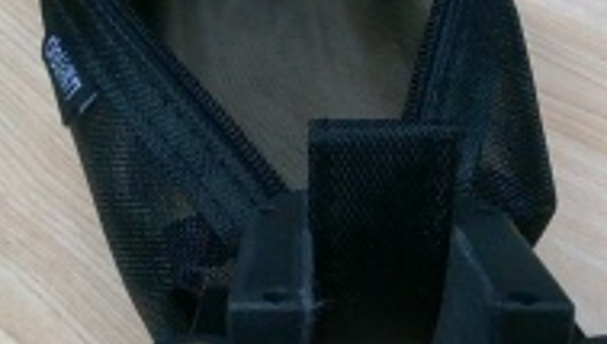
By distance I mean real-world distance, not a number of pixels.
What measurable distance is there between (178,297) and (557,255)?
0.106 metres

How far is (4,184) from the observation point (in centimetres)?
19.9

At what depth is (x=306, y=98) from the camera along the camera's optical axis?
0.213 m

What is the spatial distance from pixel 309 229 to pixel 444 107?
32mm

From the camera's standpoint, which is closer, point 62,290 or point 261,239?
point 261,239

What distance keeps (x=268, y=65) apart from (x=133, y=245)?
12.3cm

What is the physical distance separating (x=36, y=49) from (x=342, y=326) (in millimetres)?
186

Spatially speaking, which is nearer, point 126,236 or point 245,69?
point 126,236

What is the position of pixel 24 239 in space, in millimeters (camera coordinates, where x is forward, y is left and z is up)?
(186, 75, -18)

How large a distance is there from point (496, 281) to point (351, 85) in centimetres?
14.4

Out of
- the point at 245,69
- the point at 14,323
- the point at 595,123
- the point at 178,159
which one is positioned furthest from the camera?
the point at 245,69

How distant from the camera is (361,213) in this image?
89 millimetres

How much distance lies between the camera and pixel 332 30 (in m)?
0.234

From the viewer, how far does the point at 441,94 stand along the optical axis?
0.108 metres

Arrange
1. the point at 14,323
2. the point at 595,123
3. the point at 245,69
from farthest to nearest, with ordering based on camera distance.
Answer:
1. the point at 245,69
2. the point at 595,123
3. the point at 14,323

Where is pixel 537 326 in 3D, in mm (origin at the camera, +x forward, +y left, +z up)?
(74, -25, -17)

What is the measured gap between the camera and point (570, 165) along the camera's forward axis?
192 mm

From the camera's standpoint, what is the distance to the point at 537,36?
23.0cm

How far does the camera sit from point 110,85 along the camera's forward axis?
116 millimetres

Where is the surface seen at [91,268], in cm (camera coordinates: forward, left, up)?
(17.8, 5.5, -2.5)

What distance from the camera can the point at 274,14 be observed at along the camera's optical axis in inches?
9.54

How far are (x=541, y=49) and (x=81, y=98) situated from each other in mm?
156

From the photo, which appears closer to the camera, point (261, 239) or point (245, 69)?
point (261, 239)
